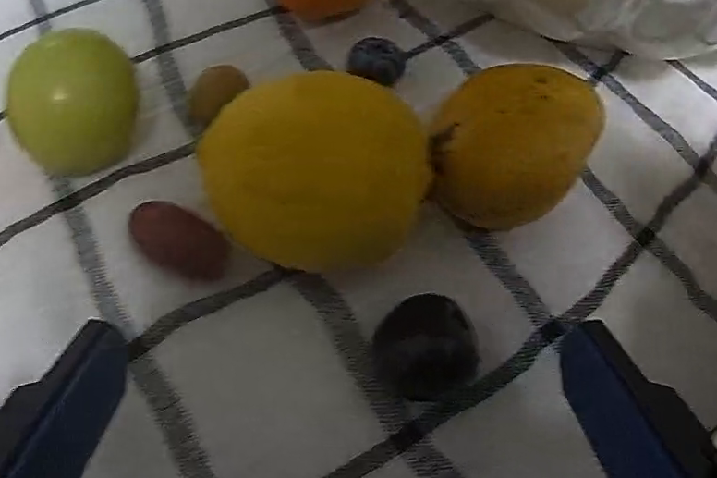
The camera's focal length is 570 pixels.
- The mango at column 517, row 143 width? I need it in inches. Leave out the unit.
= 1.9
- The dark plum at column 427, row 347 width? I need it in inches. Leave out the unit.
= 1.1
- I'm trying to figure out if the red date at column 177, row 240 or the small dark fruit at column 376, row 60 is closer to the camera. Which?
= red date
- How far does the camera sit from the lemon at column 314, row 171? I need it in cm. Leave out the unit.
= 13.5
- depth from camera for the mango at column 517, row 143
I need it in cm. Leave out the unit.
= 15.6
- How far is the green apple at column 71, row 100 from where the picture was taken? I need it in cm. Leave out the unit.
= 16.0
